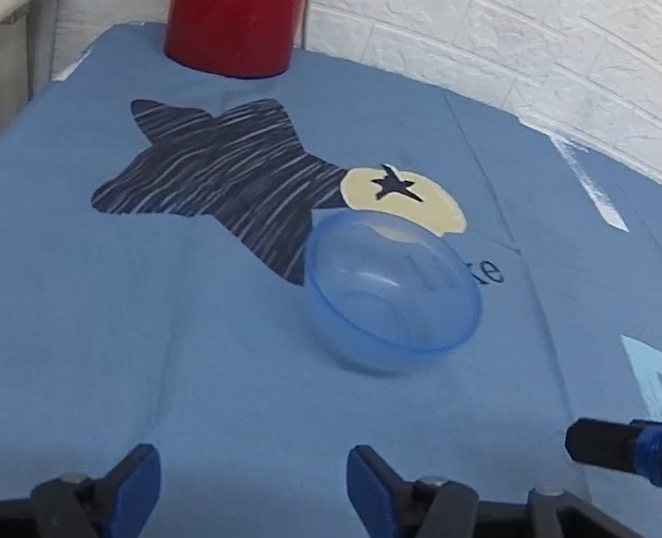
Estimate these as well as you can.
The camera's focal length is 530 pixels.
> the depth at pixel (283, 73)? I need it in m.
~0.535 m
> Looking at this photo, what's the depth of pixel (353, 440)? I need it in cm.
~25.2 cm
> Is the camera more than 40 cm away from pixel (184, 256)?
no
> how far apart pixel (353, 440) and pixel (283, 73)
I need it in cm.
~40.9 cm
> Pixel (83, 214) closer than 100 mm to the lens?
no
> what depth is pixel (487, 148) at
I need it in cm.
~54.6 cm
